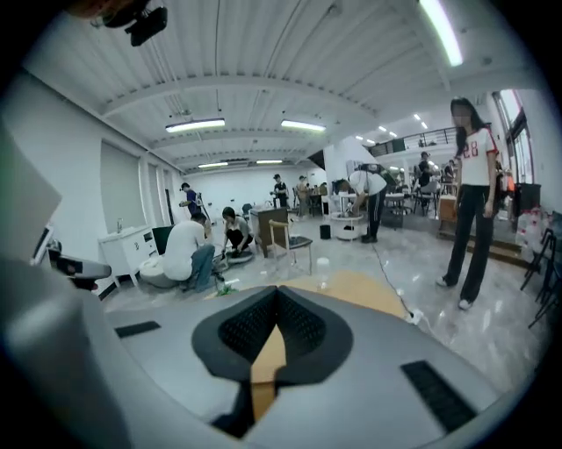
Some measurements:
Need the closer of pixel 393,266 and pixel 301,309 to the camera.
Pixel 301,309.

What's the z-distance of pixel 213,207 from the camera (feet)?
Roughly 17.4 feet.

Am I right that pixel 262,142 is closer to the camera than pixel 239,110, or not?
No.

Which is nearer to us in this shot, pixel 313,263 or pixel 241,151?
Pixel 313,263.

